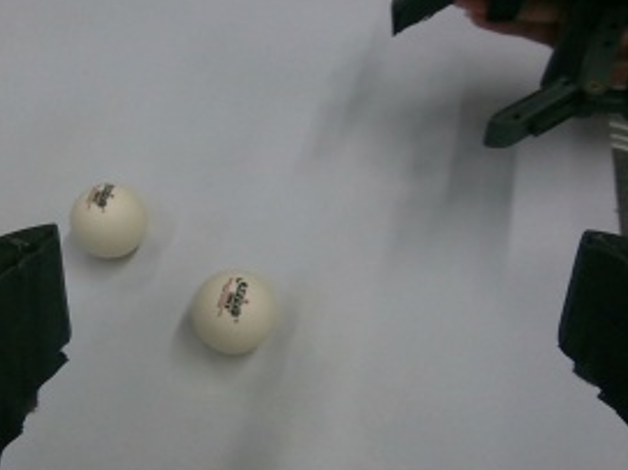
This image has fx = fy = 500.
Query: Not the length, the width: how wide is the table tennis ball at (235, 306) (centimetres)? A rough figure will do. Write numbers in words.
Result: four centimetres
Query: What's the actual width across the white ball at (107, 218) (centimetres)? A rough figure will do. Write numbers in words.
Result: four centimetres
